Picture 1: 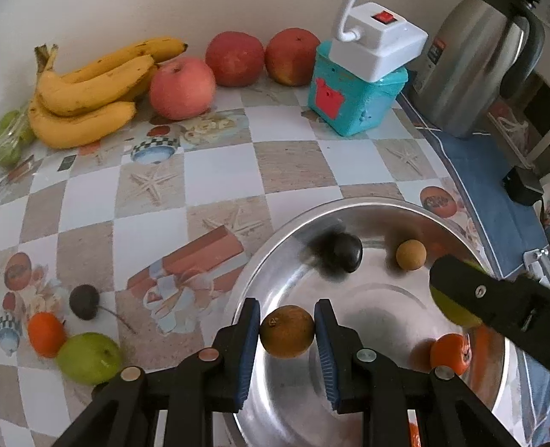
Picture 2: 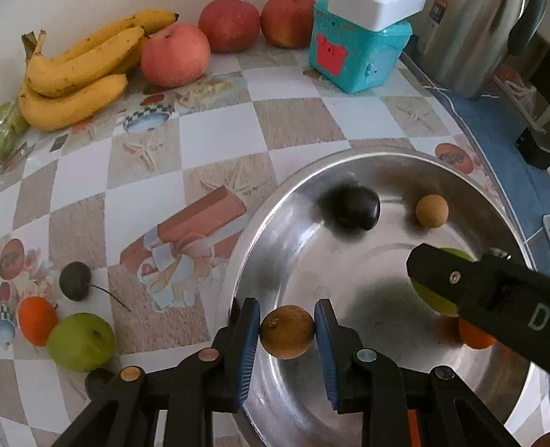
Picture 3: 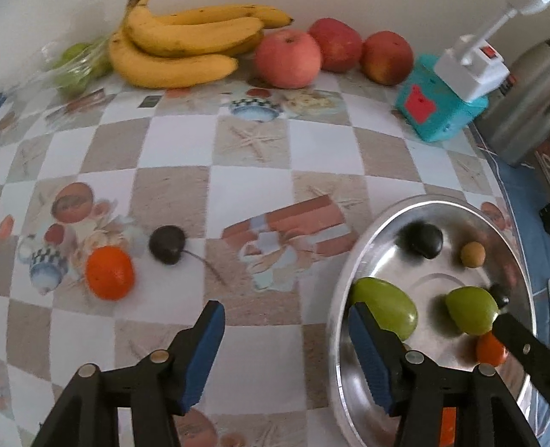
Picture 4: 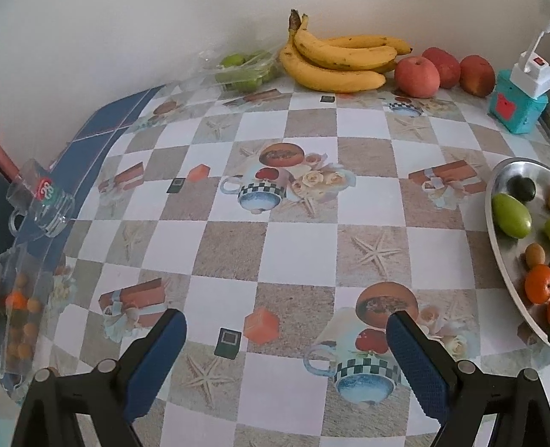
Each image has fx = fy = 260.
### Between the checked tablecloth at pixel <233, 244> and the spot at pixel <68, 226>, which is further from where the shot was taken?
spot at pixel <68, 226>

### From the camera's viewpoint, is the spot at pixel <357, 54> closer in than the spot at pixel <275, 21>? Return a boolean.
True

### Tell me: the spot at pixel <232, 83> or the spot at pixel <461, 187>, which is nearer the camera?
spot at pixel <461, 187>

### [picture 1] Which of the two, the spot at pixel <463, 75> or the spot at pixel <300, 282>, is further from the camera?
spot at pixel <463, 75>

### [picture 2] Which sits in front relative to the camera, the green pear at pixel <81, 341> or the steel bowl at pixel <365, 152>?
green pear

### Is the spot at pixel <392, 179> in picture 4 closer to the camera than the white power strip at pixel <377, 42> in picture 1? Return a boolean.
False

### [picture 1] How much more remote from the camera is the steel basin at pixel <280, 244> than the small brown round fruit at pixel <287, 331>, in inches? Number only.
2.4

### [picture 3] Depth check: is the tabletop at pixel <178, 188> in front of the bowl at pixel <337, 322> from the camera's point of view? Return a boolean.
False

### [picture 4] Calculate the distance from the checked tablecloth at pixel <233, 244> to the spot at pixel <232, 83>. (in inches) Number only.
11.6

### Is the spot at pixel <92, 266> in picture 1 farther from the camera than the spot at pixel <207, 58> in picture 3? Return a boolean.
False

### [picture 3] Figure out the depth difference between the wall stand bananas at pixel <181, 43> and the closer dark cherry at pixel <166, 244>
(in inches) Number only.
1.8

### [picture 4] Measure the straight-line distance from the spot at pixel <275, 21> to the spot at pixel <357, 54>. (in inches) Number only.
7.7

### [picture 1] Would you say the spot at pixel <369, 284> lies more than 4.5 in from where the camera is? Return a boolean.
True

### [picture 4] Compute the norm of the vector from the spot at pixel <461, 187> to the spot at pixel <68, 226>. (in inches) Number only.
21.5

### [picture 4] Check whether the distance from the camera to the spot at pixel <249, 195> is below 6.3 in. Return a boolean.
False

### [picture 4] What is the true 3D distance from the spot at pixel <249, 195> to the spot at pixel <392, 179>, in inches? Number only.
6.0

